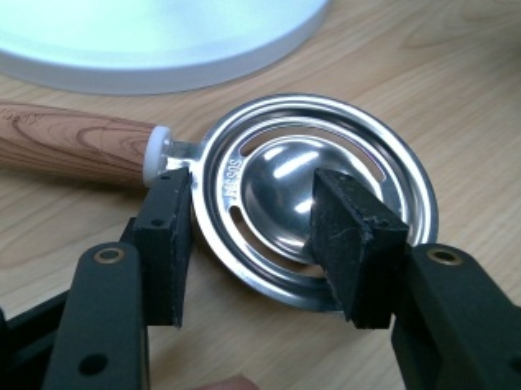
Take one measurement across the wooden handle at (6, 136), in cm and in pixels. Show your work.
True size ≈ 1.9 cm
Edge pixels: (2, 164), (12, 102)
Size in the image = √((12 − 2)² + (164 − 102)²) = 63 px
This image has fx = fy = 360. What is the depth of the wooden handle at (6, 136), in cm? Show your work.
Distance = focal length × true size ÷ size in the image = 360 × 1.9 ÷ 63 = 10.9 cm
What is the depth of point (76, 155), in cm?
10.5
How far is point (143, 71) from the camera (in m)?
0.129
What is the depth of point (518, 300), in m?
0.110
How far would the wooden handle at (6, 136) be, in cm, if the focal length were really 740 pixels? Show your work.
Distance = focal length × true size ÷ size in the image = 740 × 1.9 ÷ 63 = 22.3 cm
